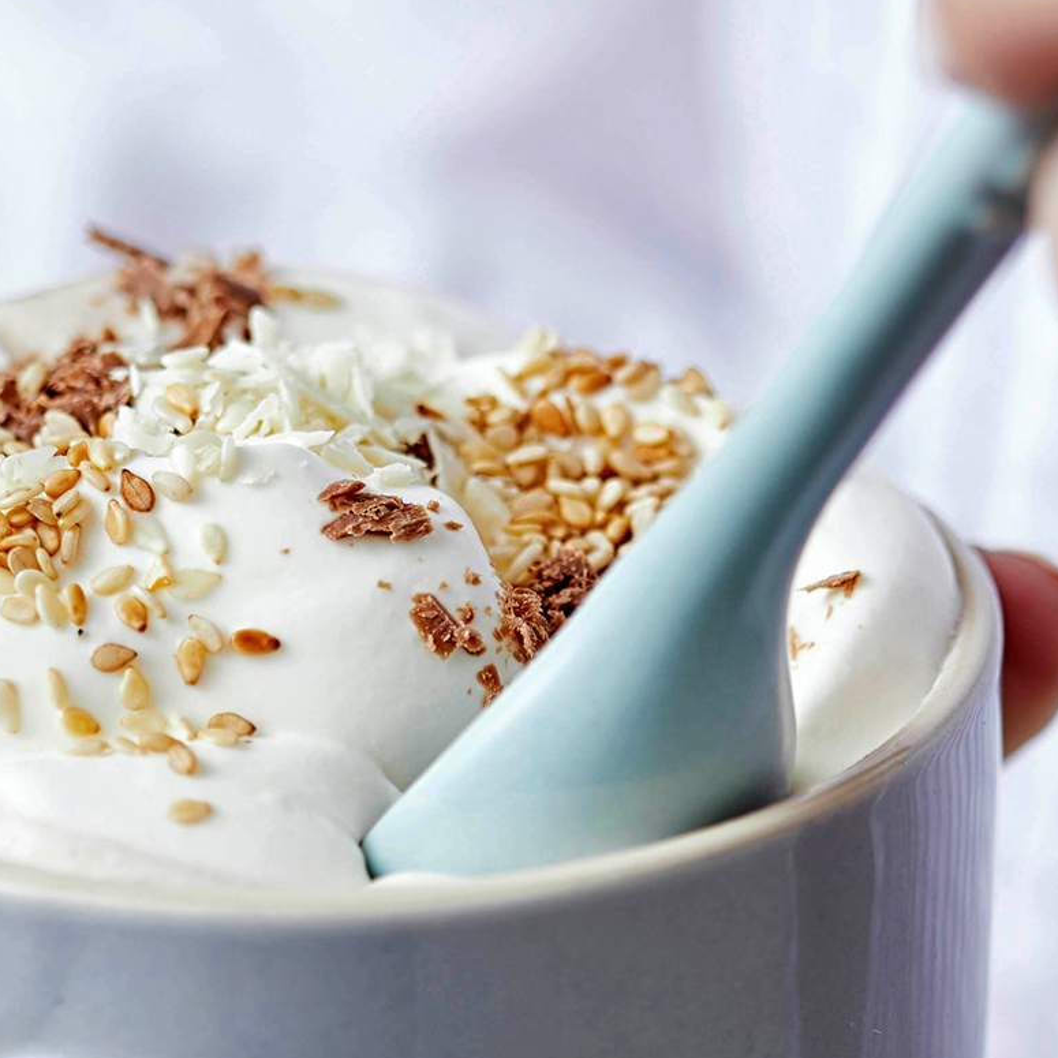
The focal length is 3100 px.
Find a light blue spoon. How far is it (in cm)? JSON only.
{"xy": [716, 571], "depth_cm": 19.5}
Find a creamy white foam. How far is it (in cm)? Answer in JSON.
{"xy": [194, 598], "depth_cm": 20.9}
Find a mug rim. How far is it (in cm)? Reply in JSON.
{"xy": [316, 907], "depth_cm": 18.2}
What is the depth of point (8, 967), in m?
0.19
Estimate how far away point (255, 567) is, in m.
0.21
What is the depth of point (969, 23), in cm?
16.7
